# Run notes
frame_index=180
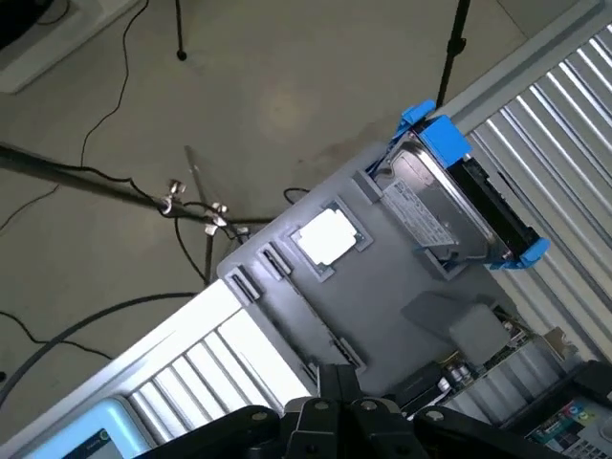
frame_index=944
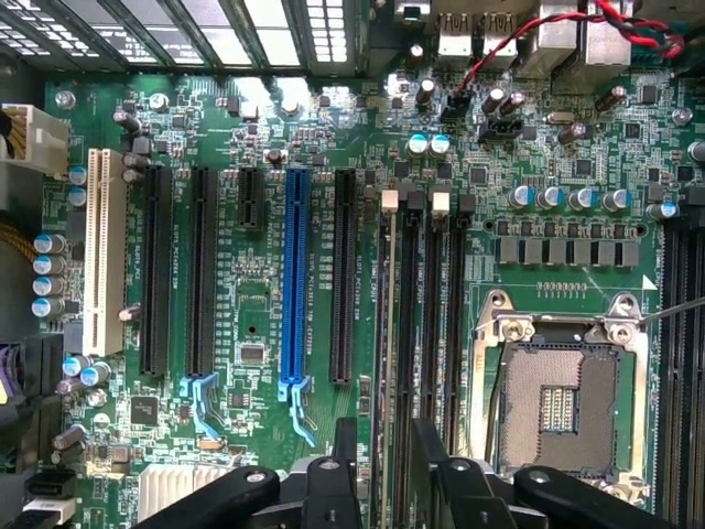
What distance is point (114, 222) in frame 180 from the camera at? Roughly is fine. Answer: 1.26 metres
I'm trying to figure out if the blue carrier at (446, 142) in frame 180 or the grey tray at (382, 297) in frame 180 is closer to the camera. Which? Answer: the blue carrier
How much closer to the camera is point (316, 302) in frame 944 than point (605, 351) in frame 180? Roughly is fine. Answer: 0.17 metres
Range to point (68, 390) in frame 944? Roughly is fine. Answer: 0.18 metres
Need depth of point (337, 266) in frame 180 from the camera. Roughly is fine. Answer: 0.36 metres
